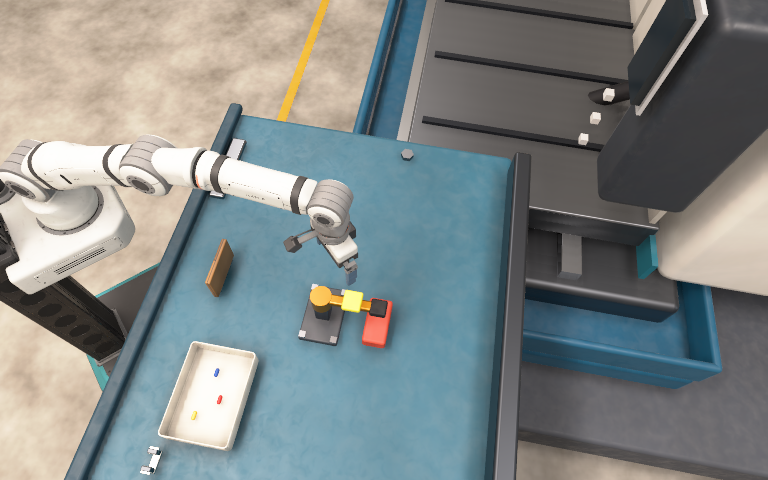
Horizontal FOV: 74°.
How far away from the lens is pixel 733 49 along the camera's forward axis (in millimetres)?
1024

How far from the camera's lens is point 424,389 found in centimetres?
124.6

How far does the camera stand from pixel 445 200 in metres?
1.518

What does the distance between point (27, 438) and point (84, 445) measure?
1.109 m

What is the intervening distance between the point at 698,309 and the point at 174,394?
1.721 metres

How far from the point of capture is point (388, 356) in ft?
4.208

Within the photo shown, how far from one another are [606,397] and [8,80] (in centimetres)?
337.8

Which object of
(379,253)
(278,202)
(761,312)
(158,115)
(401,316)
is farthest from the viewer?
(158,115)

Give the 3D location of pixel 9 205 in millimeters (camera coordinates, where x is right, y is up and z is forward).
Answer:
(-970, 89, 1324)

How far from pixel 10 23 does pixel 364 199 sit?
2.906 m

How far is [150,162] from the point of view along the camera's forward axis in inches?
37.48

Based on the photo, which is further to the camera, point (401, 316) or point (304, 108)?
point (304, 108)

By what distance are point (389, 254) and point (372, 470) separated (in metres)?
0.552

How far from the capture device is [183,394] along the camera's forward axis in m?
1.217

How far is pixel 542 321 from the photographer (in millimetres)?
1864

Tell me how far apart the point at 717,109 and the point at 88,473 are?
5.319ft

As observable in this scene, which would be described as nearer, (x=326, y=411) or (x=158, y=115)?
(x=326, y=411)

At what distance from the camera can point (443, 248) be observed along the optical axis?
1439 mm

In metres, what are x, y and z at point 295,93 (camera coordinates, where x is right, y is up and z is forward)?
(-0.494, 0.817, 2.848)

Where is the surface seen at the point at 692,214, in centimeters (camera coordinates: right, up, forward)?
(98.9, 8.2, 163.7)

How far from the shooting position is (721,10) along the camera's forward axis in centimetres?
101.8

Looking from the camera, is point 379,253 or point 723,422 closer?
point 379,253

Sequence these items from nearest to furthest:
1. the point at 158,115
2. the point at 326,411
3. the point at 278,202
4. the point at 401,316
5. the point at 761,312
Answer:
the point at 278,202 < the point at 326,411 < the point at 401,316 < the point at 761,312 < the point at 158,115
